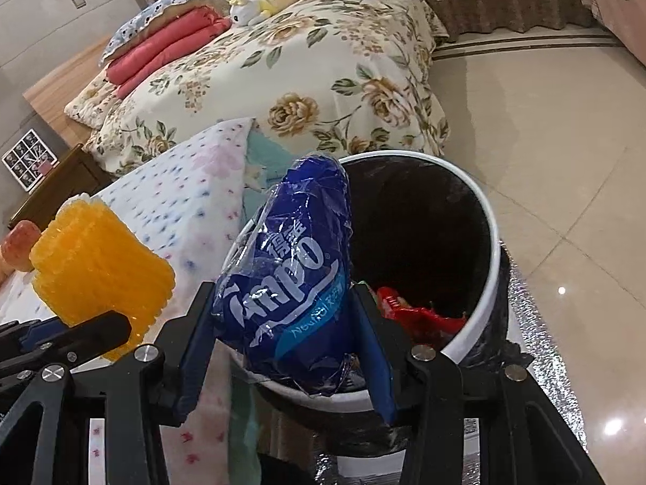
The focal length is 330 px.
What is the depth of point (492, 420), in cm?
5.6
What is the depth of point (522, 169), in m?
0.714
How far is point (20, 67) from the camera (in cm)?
133.3
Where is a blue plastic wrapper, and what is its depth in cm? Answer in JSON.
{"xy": [281, 300], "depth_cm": 9.8}
